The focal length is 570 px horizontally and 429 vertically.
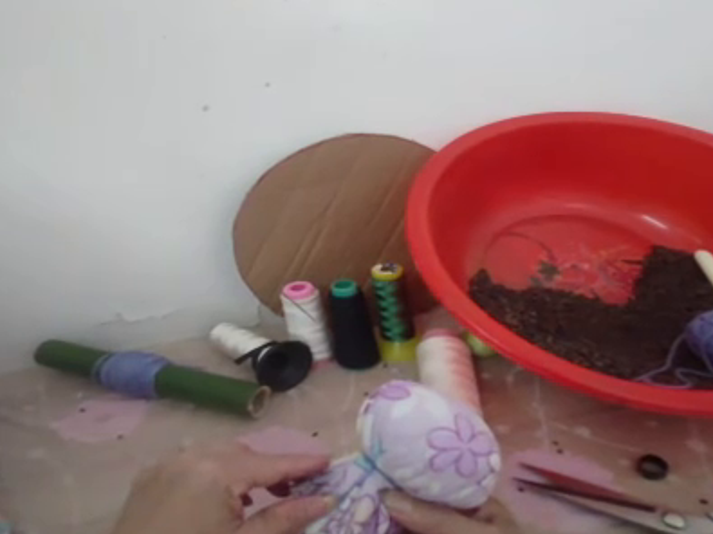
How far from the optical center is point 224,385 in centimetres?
59.3

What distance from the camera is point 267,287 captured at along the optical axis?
0.60 meters

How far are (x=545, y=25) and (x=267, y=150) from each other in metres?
0.34

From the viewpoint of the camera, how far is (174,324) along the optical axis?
0.67 meters

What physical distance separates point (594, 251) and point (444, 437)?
1.368 feet

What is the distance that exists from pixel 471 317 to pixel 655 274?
291 mm

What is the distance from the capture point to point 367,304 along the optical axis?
0.59 meters

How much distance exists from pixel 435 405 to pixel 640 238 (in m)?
0.44

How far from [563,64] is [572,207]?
0.684ft

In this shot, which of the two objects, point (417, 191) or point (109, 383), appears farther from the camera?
point (109, 383)

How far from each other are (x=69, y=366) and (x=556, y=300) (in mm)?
514

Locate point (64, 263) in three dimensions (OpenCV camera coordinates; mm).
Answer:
(-316, -6, 599)

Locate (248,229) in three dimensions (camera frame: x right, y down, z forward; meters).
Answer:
(-0.108, -0.051, 0.558)

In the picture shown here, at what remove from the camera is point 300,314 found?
56.6cm

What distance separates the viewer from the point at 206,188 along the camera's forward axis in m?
0.59

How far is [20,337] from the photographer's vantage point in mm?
640

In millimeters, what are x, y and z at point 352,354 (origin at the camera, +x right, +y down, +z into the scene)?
(-5, 113, 600)

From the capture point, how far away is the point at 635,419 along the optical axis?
50.6 centimetres

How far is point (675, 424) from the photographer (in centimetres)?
50.2
